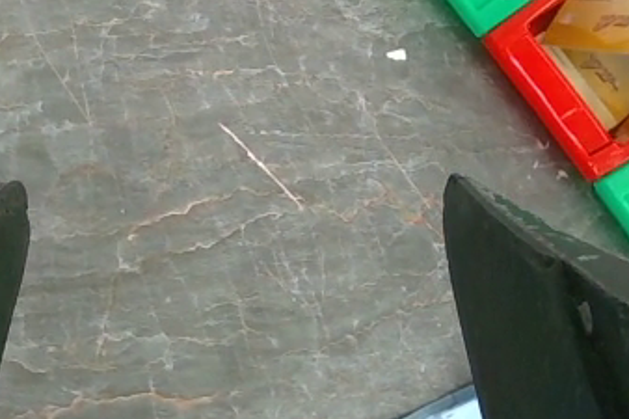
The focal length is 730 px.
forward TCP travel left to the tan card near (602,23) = 29cm.
